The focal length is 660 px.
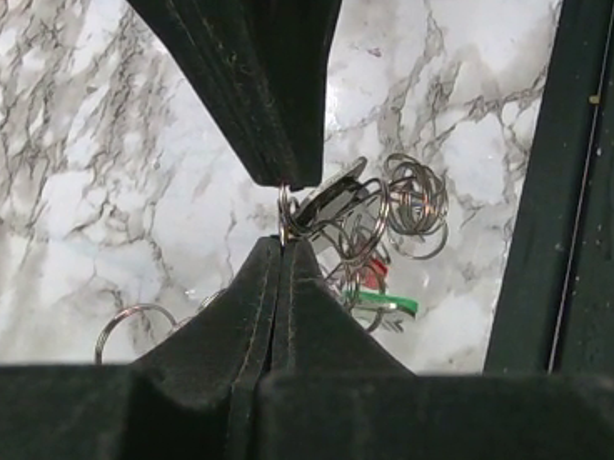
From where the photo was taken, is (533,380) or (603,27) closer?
(533,380)

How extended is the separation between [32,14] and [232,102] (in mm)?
366

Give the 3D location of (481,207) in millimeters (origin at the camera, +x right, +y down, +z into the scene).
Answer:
(102, -14, 383)

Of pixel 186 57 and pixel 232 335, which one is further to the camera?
pixel 186 57

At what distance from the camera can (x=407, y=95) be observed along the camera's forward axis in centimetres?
40.4

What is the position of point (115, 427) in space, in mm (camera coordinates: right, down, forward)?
(-10, 11, 36)

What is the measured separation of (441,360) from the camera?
1.183 feet

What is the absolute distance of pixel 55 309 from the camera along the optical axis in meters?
0.374

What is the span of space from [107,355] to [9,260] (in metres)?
0.083

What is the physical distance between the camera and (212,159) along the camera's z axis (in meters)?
0.396

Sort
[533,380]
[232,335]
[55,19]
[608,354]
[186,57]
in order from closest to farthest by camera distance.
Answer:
[533,380]
[232,335]
[186,57]
[608,354]
[55,19]

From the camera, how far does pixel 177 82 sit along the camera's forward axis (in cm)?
41.1

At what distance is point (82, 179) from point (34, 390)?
1.256 feet

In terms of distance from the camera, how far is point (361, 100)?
0.404m

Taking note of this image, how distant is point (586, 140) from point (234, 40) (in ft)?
1.102

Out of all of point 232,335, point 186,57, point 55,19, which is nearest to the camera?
point 232,335

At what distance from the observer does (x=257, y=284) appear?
11.3 cm

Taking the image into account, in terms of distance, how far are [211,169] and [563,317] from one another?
220mm

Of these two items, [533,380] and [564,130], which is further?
[564,130]

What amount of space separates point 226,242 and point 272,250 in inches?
9.78

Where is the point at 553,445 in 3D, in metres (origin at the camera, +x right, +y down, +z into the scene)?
(0.012, 0.010, 0.032)

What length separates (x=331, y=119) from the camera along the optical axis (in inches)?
15.78

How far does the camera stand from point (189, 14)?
0.115 m
